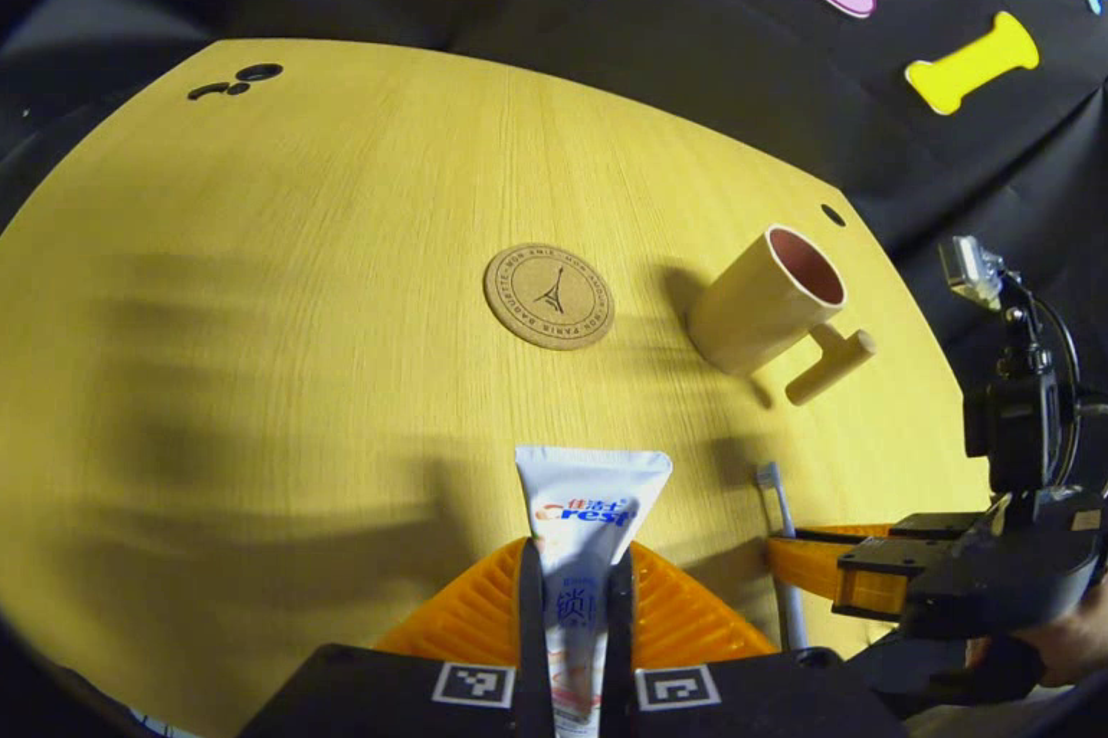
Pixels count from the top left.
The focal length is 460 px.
object width the round cork coaster at x=543, y=287: 10 cm
the round cork coaster at x=543, y=287 → the cup at x=766, y=304 length: 15 cm
